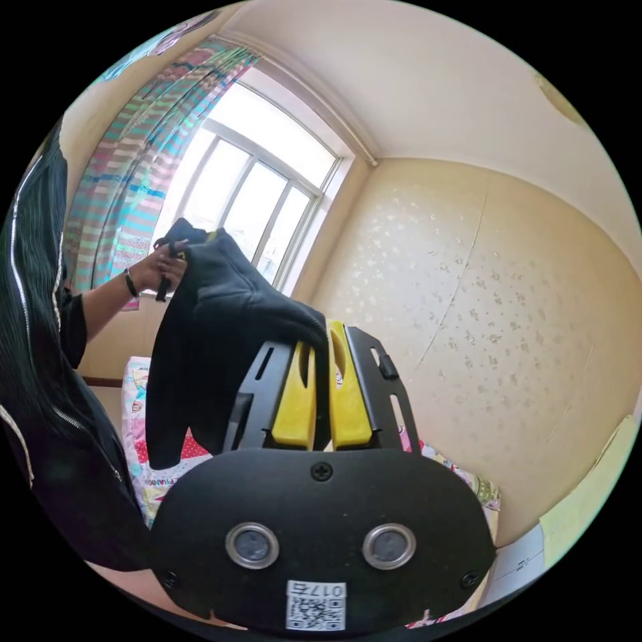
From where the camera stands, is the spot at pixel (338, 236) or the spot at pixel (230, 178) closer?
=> spot at pixel (230, 178)
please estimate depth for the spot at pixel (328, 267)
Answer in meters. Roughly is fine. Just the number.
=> 2.2
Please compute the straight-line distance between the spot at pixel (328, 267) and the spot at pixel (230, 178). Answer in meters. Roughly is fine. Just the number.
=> 1.4
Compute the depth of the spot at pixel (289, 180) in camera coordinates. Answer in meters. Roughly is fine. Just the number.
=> 1.6
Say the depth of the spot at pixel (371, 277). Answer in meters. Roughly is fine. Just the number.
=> 1.8
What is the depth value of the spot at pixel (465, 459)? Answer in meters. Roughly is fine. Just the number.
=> 1.0
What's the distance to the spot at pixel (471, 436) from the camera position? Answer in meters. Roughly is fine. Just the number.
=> 1.0
